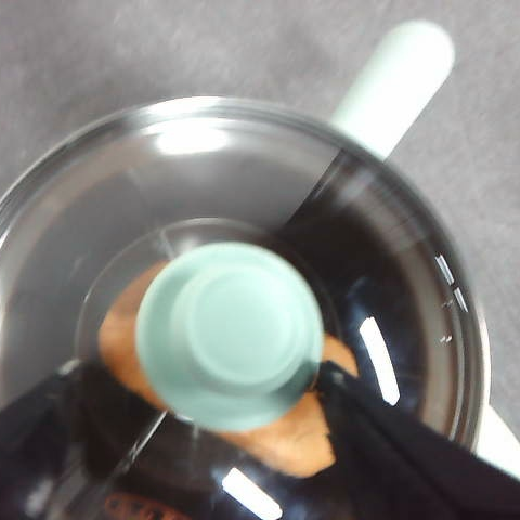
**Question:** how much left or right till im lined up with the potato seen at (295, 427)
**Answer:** I'd say 29 millimeters right.

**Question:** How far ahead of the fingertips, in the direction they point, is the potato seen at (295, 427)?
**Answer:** The potato seen at (295, 427): 22 millimeters.

